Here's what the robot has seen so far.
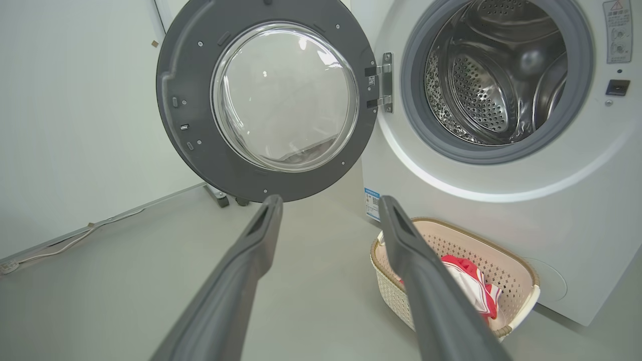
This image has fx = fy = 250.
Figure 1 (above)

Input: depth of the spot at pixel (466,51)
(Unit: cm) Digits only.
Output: 70.3
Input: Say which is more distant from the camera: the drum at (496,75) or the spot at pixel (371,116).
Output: drum at (496,75)
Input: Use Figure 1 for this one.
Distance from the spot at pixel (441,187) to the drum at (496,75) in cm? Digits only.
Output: 39.4
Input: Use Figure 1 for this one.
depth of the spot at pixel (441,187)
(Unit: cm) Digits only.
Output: 56.0
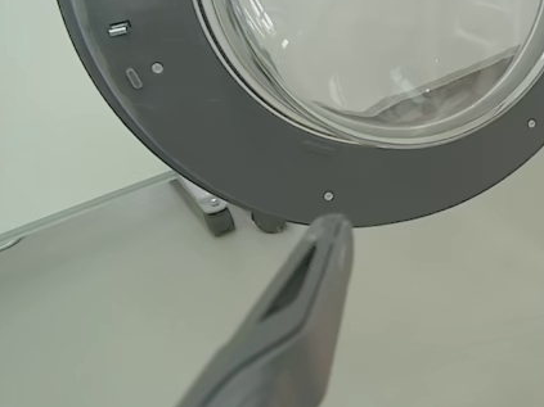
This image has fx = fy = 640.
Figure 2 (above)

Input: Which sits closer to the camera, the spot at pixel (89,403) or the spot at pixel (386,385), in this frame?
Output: spot at pixel (386,385)
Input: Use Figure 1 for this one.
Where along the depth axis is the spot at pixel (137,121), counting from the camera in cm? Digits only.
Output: 95.7
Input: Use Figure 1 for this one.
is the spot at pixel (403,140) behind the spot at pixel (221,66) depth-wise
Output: Yes
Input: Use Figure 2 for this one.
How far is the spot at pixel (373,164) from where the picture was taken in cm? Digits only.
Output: 52.4
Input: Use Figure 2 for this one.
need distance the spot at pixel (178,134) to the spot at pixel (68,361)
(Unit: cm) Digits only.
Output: 51.9
